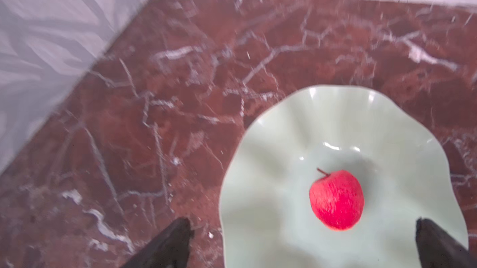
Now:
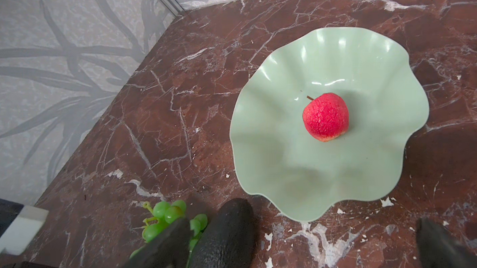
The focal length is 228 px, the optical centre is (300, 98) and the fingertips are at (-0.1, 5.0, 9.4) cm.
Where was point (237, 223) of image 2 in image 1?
out of view
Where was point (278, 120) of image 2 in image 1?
[276, 181]
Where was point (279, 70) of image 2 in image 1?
[284, 122]
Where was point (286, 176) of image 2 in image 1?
[280, 262]
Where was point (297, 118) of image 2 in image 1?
[301, 184]
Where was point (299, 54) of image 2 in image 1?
[309, 106]
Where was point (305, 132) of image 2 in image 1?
[309, 210]
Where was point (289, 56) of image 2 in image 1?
[297, 107]
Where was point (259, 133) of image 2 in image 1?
[253, 201]
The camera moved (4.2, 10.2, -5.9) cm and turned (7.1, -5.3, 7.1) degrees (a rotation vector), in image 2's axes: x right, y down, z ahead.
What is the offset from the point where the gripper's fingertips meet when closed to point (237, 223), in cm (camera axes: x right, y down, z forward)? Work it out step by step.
In image 1: out of view, so can't triangulate
Estimated depth ≈ 24.2 cm
Right of the camera ≈ -6.6 cm
Down from the camera ≈ 12.5 cm
From the fingertips = (right, down, depth) - fingertips = (-6.6, 12.5, 24.2) - (-0.1, 5.0, 9.4) = (-6.5, 7.5, 14.8) cm
Would the fingertips close on that exact spot? no
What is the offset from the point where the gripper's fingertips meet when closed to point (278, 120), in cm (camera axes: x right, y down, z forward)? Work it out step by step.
In image 1: (276, 181)
Lens distortion: small
Without the rotation = (276, 181) rotated by (-7.1, 5.3, -7.1) degrees = (309, 215)
Parallax in y = 215 - 120 = 95 px
Pixels from centre = 215 - 98 = 117 px
Depth = (focal length * move down - pixels from centre * move ahead) / parallax = (228 * 10.2 - 117 * (-5.9)) / 95 = (2325.6 - (-690.3)) / 95 = 3015.9 / 95 = 31.7 cm
Right of the camera ≈ -3.1 cm
Down from the camera ≈ 2.9 cm
From the fingertips = (right, down, depth) - fingertips = (-3.1, 2.9, 31.7) - (-0.1, 5.0, 9.4) = (-3.0, -2.1, 22.3) cm
Would the fingertips close on that exact spot? no
